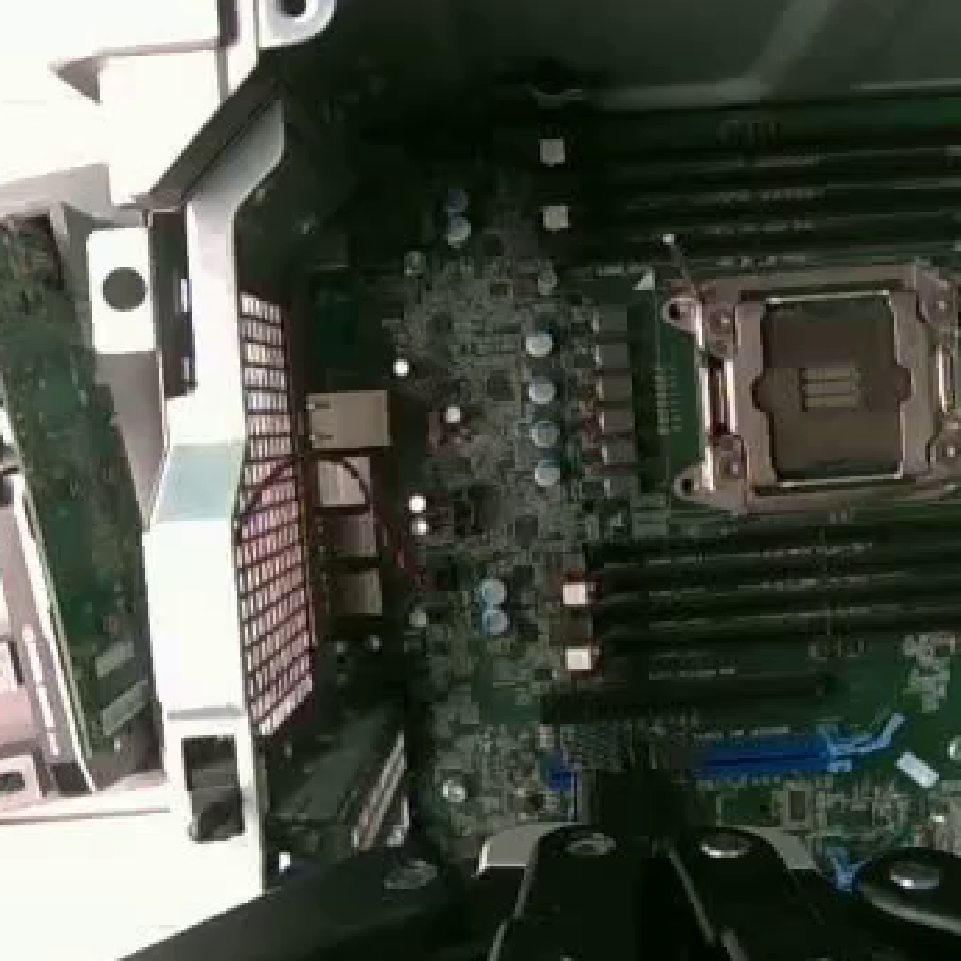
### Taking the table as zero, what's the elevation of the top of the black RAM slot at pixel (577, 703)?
1.6 centimeters

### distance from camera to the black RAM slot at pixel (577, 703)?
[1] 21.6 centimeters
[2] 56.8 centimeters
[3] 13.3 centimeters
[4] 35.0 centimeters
4

